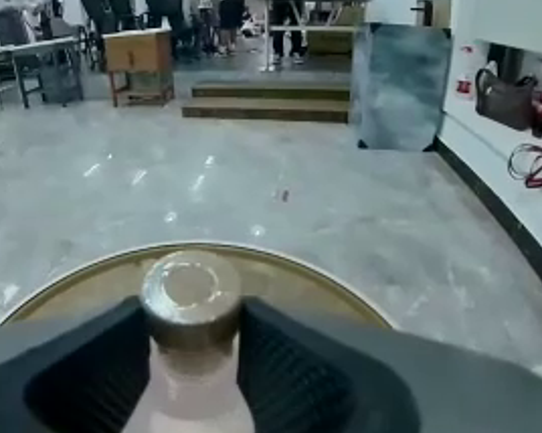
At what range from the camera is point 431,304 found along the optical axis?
1016mm

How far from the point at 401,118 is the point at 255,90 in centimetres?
132.7

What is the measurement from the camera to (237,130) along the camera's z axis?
87.14 inches

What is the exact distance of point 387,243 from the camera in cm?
125.9

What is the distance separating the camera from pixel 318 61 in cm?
329.3

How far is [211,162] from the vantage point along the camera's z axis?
1.770 meters

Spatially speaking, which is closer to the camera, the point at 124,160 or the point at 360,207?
the point at 360,207

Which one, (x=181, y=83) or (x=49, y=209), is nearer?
(x=49, y=209)

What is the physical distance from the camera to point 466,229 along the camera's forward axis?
133.7 centimetres

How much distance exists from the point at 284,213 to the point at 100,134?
166.0cm

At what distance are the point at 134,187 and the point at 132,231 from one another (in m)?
0.386

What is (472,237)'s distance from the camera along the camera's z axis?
129.3 cm

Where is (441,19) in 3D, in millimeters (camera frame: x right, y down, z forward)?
(1143, -1156, 1630)

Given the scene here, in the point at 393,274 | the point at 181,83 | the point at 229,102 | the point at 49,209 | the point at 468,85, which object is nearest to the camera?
the point at 393,274

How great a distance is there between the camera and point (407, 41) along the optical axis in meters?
1.597

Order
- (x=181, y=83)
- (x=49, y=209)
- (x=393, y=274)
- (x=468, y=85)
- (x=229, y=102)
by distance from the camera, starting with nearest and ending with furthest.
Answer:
1. (x=393, y=274)
2. (x=49, y=209)
3. (x=468, y=85)
4. (x=229, y=102)
5. (x=181, y=83)

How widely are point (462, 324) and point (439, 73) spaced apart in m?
1.459

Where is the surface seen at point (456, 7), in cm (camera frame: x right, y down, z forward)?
(116.7, -114.5, 148.5)

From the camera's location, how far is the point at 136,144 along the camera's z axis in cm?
195.1

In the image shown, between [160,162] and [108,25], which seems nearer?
[160,162]

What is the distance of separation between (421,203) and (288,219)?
0.681 m

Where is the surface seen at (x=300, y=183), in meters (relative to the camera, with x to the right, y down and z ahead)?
(0.155, -0.170, 1.622)

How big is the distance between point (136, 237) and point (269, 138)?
123.5cm
